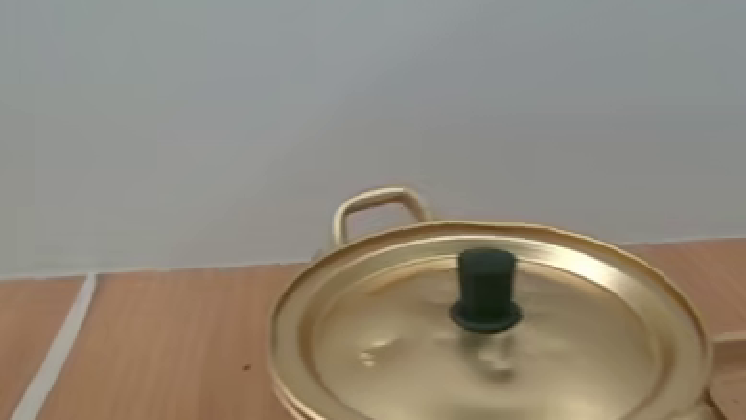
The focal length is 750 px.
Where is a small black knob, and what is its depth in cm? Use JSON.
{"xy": [486, 309], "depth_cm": 27.8}
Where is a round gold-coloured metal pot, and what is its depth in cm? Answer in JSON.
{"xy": [520, 415], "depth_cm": 24.5}
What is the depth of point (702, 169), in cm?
49.1
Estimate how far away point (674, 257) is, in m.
0.496
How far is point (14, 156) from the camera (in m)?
0.441
